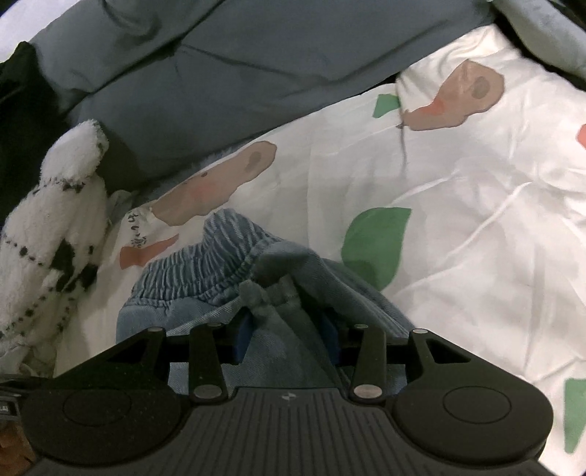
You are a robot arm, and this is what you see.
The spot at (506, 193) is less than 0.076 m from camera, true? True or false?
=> false
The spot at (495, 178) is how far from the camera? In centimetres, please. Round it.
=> It's about 18 cm away.
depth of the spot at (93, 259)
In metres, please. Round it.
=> 0.33 m or so.
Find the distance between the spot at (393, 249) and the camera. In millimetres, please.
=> Close to 188 mm.
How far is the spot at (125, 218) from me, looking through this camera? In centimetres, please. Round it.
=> About 36 cm from the camera.
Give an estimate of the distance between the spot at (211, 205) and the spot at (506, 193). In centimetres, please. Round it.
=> 31 cm
